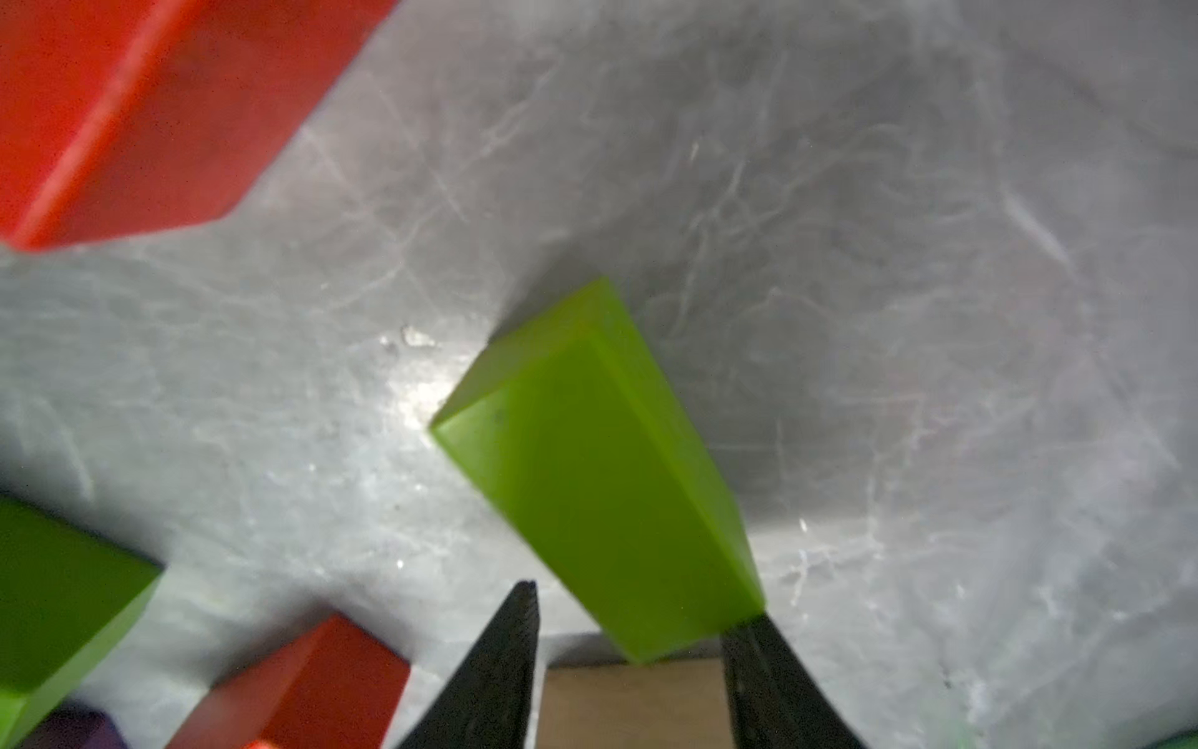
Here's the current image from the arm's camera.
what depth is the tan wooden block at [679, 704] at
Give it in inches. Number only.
4.6
